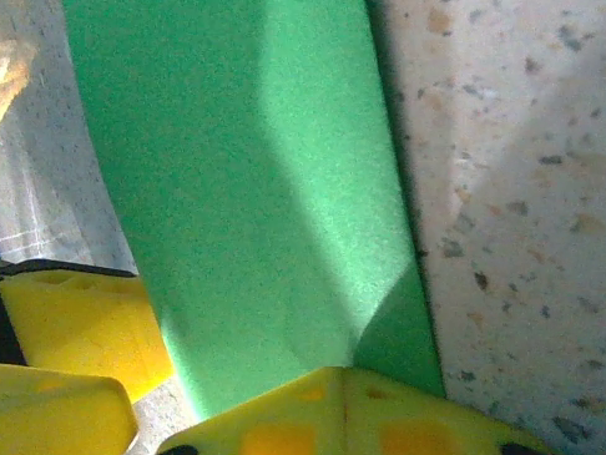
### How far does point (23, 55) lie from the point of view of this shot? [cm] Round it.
~21cm

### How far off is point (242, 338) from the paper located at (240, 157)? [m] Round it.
~0.05m

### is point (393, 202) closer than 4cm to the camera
Nope

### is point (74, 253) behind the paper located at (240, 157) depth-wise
Yep

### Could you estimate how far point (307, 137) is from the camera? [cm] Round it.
~8cm

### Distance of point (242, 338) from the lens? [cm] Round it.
~12cm

